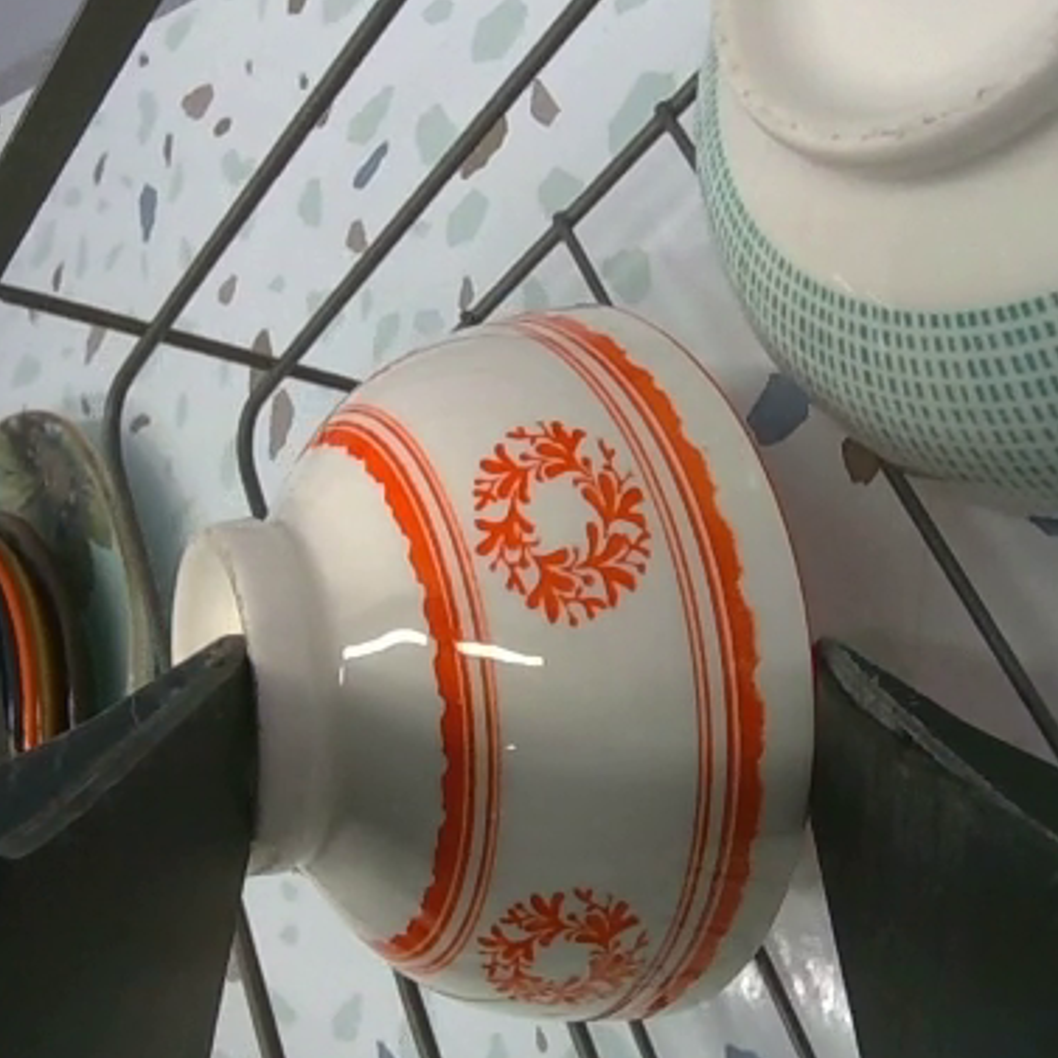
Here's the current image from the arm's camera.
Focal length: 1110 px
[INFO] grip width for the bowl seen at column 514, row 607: 66 mm
